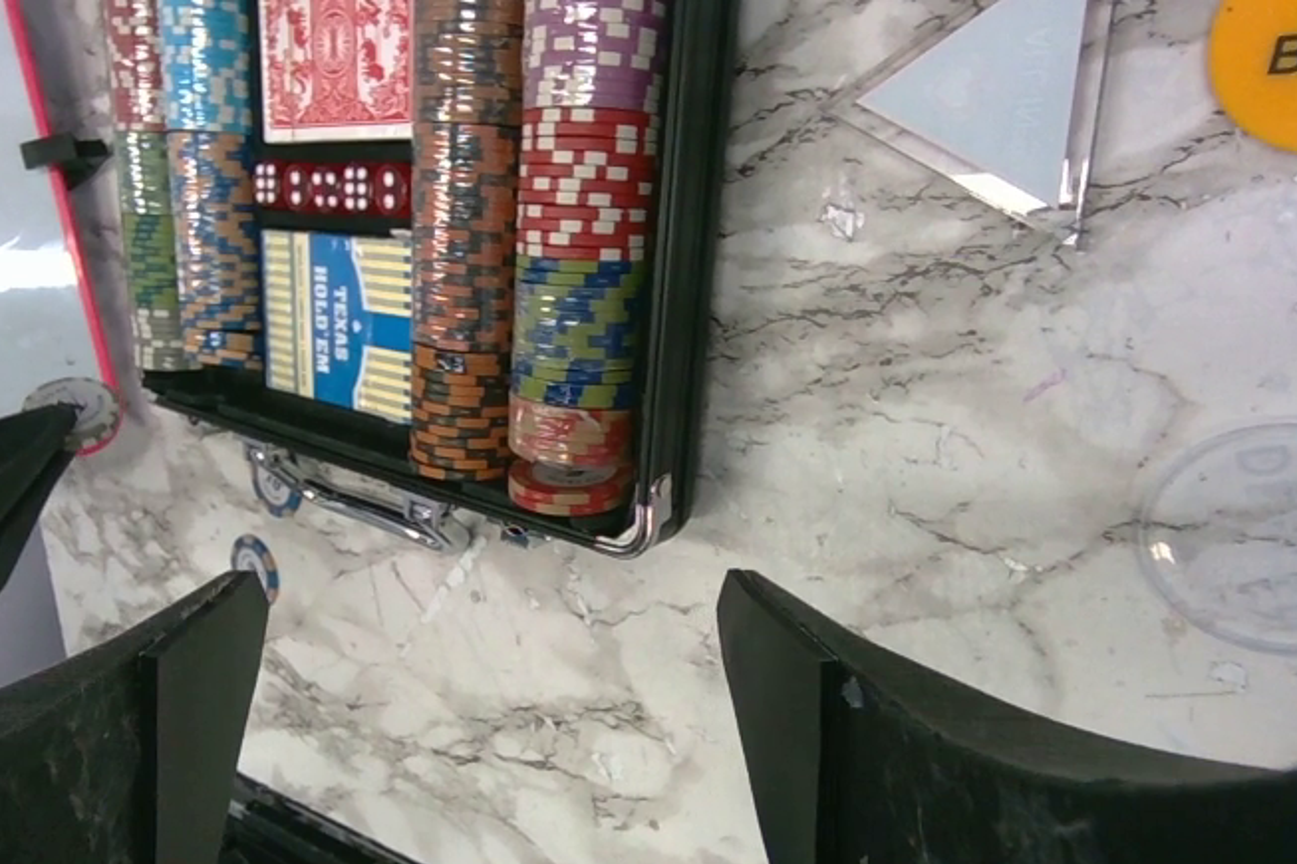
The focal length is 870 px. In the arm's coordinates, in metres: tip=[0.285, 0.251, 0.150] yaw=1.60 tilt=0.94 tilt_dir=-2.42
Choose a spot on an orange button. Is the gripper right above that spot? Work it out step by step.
Orange button: at (1294, 70)
Where the gripper would land: (816, 473)
Error right in the picture ≈ 0.093 m
Error up in the picture ≈ 0.092 m
Picture right, in the arm's axes = (cos(yaw), sin(yaw)) = (cos(1.60), sin(1.60)) = (-0.029, 1.000)
Picture up, in the arm's axes = (-sin(yaw), cos(yaw)) = (-1.000, -0.029)
Move = error right × picture right + error up × picture up = 0.093 × (-0.029, 1.000) + 0.092 × (-1.000, -0.029) = (-0.095, 0.090) m
Target = tip + move = (0.285, 0.251) + (-0.095, 0.090) = (0.190, 0.341) m
Distance to move = √((-0.095)² + 0.090²) = 0.131 m
Lined up (within 0.02 m)? 0.131 ≥ 0.02, so no
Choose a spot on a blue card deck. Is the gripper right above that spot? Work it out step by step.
Blue card deck: at (344, 298)
Where the gripper would land: (816, 473)
Error right in the picture ≈ -0.170 m
Error up in the picture ≈ 0.052 m
Picture right, in the arm's axes = (cos(yaw), sin(yaw)) = (cos(1.60), sin(1.60)) = (-0.029, 1.000)
Picture up, in the arm's axes = (-sin(yaw), cos(yaw)) = (-1.000, -0.029)
Move = error right × picture right + error up × picture up = -0.170 × (-0.029, 1.000) + 0.052 × (-1.000, -0.029) = (-0.047, -0.172) m
Target = tip + move = (0.285, 0.251) + (-0.047, -0.172) = (0.238, 0.079) m
Distance to move = √((-0.047)² + (-0.172)²) = 0.178 m
Lined up (within 0.02 m)? 0.178 ≥ 0.02, so no
